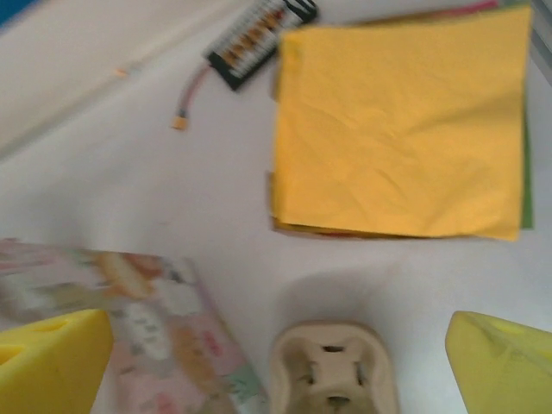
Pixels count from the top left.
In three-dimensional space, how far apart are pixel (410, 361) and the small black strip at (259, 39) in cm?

39.7cm.

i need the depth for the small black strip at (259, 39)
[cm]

41.9cm.

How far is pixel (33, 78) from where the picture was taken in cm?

49.6cm.

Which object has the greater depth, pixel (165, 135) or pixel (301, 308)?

Pixel (165, 135).

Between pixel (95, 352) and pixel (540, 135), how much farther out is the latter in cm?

22.8cm.

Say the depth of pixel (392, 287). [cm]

33.5cm.

